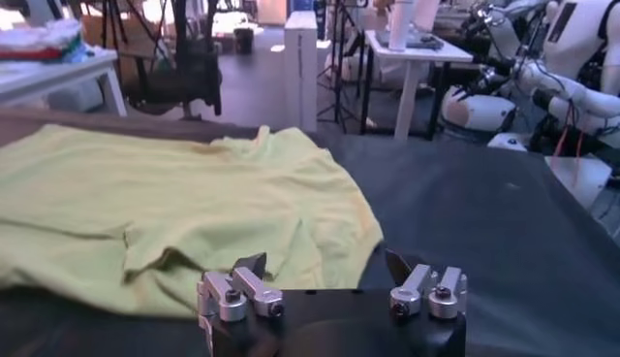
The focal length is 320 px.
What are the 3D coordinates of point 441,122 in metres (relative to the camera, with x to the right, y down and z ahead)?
(1.090, -0.514, 2.676)

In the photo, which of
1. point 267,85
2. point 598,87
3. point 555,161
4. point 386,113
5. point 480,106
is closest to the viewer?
point 598,87

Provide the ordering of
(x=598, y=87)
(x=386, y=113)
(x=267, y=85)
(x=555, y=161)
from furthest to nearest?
1. (x=267, y=85)
2. (x=386, y=113)
3. (x=555, y=161)
4. (x=598, y=87)

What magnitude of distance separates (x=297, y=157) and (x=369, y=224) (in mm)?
185

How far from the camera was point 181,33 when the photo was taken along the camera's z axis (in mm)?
1690

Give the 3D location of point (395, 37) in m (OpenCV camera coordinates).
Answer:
(0.318, -0.554, 1.203)

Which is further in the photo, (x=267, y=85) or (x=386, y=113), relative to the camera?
(x=267, y=85)

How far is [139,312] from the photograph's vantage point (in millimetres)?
270

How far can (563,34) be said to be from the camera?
1.416 meters

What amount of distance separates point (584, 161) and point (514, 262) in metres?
1.780

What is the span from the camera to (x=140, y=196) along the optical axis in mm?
409

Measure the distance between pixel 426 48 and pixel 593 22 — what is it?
719mm

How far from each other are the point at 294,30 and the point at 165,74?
3.804ft

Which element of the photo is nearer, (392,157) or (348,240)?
(348,240)

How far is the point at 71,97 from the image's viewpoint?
96.48 inches

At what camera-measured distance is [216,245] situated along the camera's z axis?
0.336 metres

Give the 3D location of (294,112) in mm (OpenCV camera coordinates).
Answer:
(-64, -273, 1216)

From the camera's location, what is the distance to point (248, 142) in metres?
0.544

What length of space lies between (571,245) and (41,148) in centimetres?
75.2

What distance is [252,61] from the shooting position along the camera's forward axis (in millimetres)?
4379

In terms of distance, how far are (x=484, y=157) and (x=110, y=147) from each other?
61.4 centimetres

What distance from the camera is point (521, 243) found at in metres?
0.358

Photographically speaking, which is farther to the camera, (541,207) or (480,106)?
(480,106)
